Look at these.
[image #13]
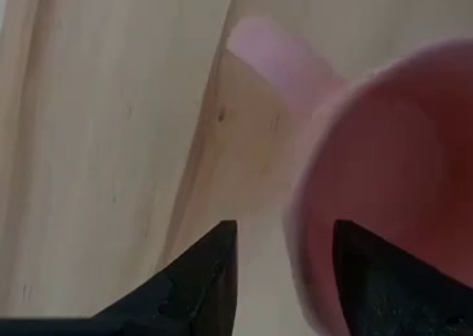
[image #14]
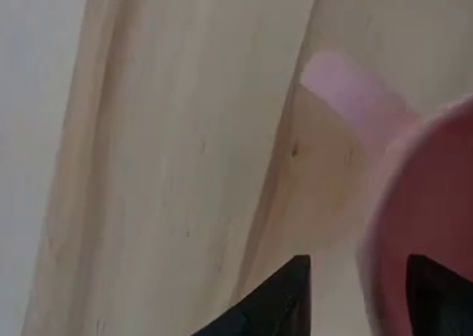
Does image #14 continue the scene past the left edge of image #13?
yes

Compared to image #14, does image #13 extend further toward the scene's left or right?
right

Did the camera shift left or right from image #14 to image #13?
right

